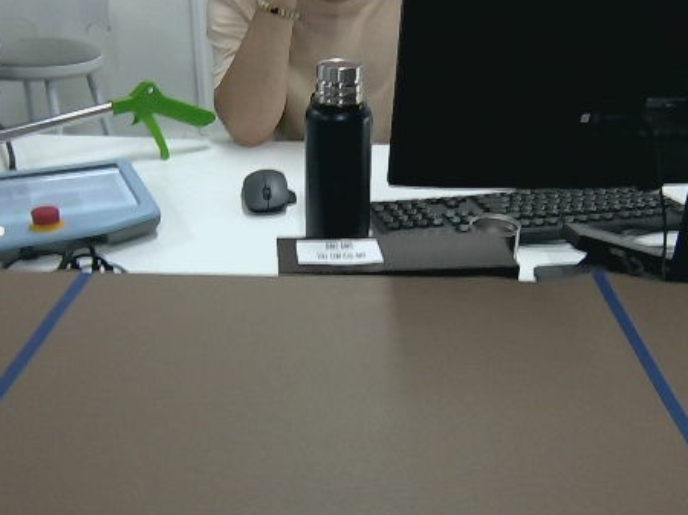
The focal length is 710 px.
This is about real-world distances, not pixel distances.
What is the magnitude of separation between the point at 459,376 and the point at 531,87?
0.296 meters

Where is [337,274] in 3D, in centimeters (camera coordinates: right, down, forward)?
(-0.6, 1.5, 63.2)

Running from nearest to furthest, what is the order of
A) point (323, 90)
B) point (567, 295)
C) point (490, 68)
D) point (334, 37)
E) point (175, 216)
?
point (567, 295) < point (490, 68) < point (323, 90) < point (175, 216) < point (334, 37)

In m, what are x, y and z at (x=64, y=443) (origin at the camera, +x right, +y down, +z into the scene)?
(-0.150, 0.100, 0.388)

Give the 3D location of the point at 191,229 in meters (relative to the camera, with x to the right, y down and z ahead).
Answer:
(-0.183, -0.033, 0.864)

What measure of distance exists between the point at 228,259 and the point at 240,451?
17.10 inches

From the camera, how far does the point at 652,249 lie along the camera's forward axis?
720mm

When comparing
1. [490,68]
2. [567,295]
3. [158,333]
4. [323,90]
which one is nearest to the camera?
[158,333]

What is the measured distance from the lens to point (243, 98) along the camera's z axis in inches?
44.12

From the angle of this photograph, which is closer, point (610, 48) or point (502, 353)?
point (502, 353)

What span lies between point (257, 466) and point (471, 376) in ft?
0.494

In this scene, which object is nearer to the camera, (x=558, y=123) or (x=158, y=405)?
(x=158, y=405)

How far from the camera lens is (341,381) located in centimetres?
44.2

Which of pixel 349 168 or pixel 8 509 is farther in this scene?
pixel 349 168

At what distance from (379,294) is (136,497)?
244 mm

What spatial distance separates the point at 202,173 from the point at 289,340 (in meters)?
0.611

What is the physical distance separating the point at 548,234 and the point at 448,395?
0.459m

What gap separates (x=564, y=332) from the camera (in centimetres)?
49.8

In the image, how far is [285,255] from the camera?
659 mm

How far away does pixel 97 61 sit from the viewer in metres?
1.966

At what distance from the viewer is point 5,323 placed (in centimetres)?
49.4

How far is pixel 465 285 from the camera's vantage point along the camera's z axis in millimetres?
558

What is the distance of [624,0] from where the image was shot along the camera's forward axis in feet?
1.925
